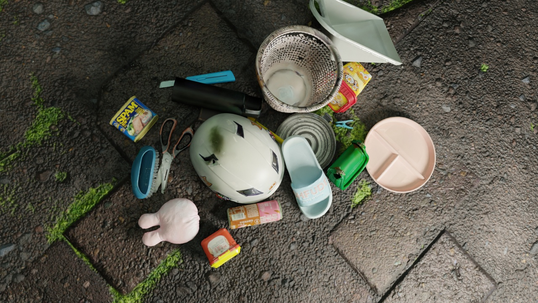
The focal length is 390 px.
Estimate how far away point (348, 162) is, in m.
1.051
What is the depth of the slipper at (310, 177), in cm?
106.3
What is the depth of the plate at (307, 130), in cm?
110.7
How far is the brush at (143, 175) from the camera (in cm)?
102.7
